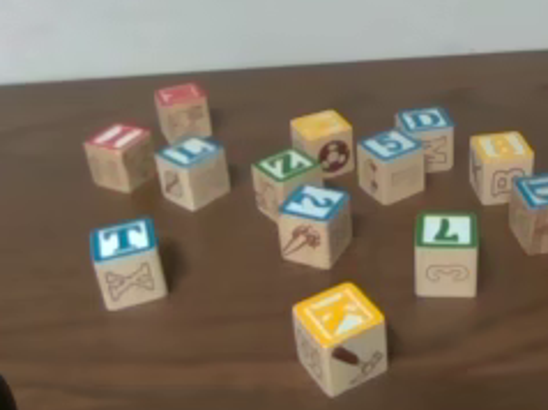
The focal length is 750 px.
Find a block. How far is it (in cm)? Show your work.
Pixel: (339, 330)
Edges: (319, 295), (363, 382)
Size in the image = sqrt((363 - 319)^2 + (382 - 295)^2) = 97 px
True size ≈ 4.1 cm
Depth = focal length * true size / size in the image = 750 * 4.1 / 97 = 31.7 cm
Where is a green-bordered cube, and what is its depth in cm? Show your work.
Pixel: (284, 171)
Edges: (256, 198), (309, 156)
Size in the image = sqrt((309 - 256)^2 + (198 - 156)^2) = 68 px
True size ≈ 3.7 cm
Depth = focal length * true size / size in the image = 750 * 3.7 / 68 = 40.8 cm
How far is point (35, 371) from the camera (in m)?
0.332
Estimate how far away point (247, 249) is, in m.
0.404
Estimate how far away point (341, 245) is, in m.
0.392
